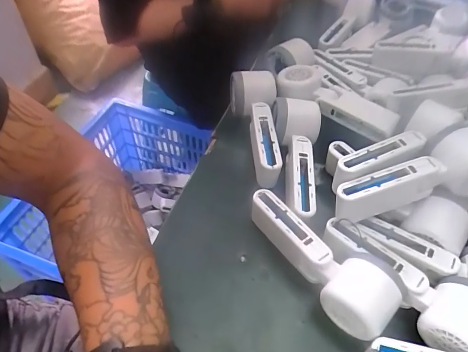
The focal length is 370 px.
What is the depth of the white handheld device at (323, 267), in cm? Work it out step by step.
Edge pixels: (251, 215), (392, 316)
Real span ≈ 16.8 cm
Span in pixels = √((392 - 251)² + (316 - 215)²) = 173 px
Depth = focal length · real span / span in pixels = 370 · 16.8 / 173 = 35.9 cm
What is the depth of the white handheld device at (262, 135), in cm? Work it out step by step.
Edge pixels: (250, 71), (261, 187)
Real span ≈ 14.4 cm
Span in pixels = √((261 - 250)² + (187 - 71)²) = 117 px
Depth = focal length · real span / span in pixels = 370 · 14.4 / 117 = 45.5 cm
